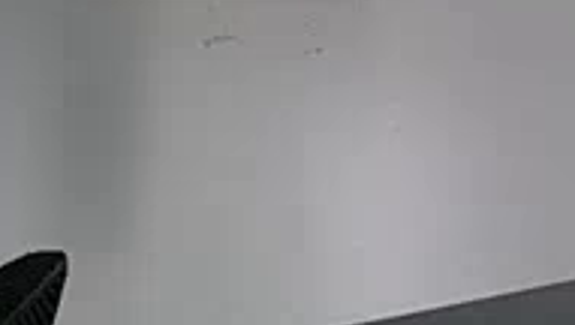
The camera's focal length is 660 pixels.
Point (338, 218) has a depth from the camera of 33 cm.
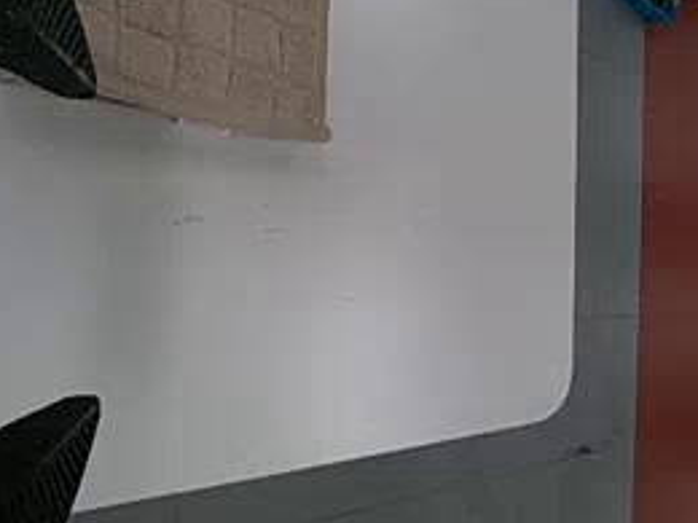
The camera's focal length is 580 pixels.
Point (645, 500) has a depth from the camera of 209 cm.
